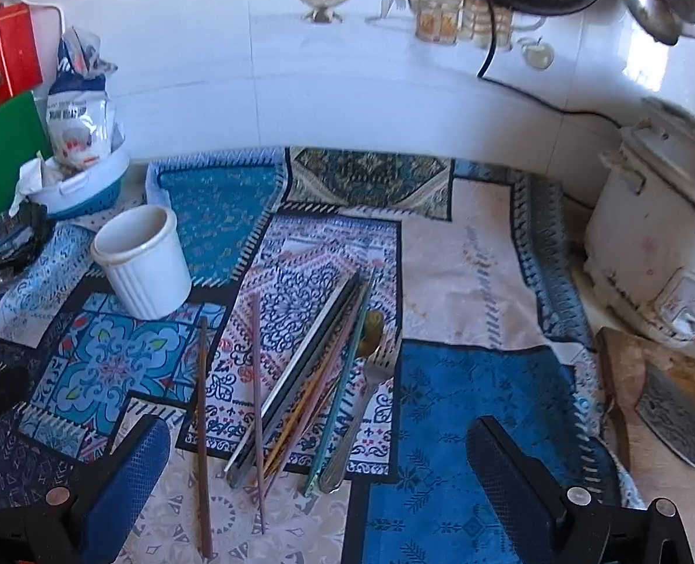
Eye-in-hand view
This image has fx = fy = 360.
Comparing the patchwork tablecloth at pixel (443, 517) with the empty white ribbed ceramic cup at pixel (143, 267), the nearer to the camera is the patchwork tablecloth.
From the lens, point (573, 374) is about 0.323 meters away.
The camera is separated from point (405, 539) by 0.211 meters.
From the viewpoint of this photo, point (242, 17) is 0.378 meters away.
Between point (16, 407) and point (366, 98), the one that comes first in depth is point (16, 407).
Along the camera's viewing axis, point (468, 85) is 0.420 meters out.
